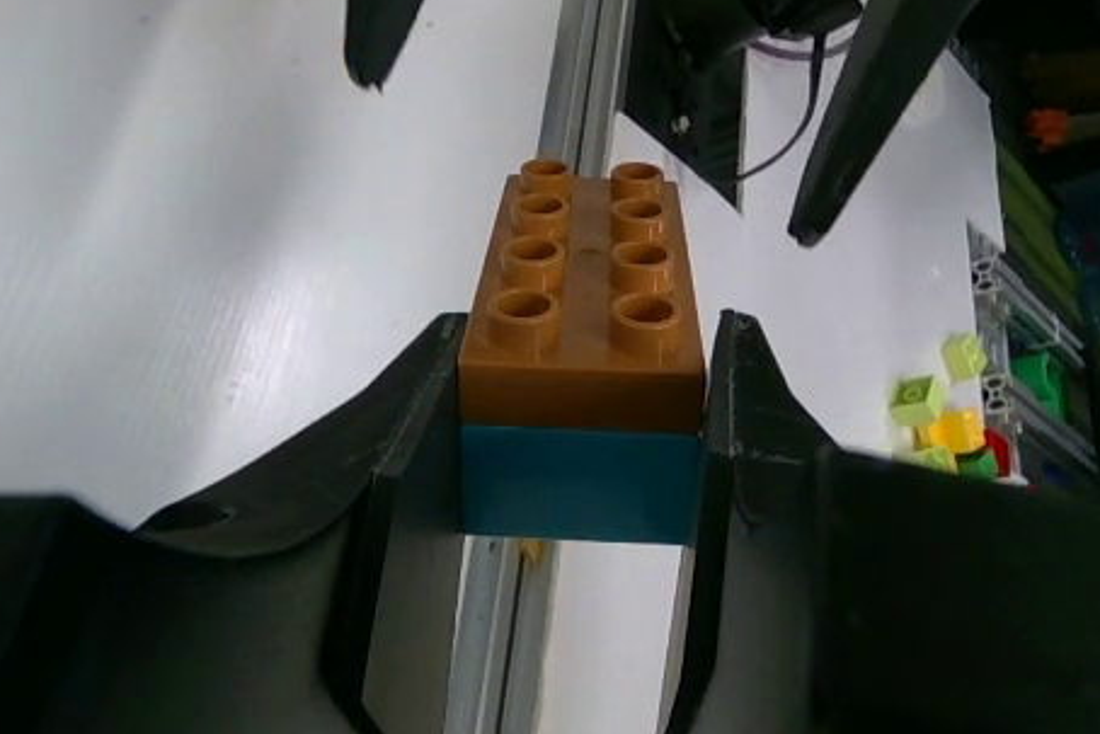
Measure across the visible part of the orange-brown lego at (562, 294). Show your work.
Physical size ≈ 3.1 cm
Opposite edges: (478, 291), (694, 300)
Size in pixels = √((694 − 478)² + (300 − 291)²) = 216 px
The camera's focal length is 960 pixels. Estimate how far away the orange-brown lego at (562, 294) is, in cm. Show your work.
Distance = focal length × physical size / size in pixels = 960 × 3.1 / 216 = 13.8 cm
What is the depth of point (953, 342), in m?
0.816
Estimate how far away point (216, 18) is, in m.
0.371
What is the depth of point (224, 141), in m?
0.359
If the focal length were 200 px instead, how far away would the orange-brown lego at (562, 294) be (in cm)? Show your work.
Distance = focal length × physical size / size in pixels = 200 × 3.1 / 216 = 2.9 cm
